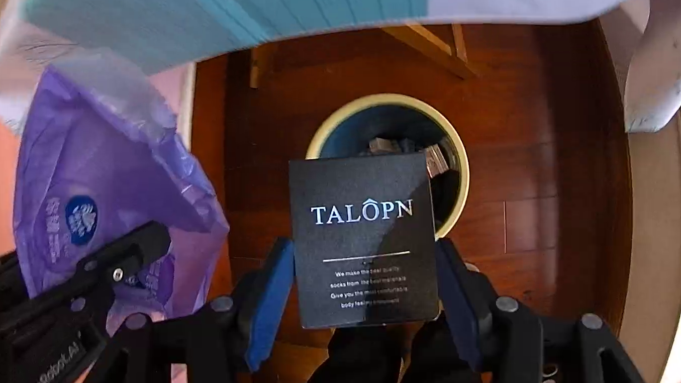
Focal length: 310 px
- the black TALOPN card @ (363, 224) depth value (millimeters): 121
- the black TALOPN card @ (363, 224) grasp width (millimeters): 56
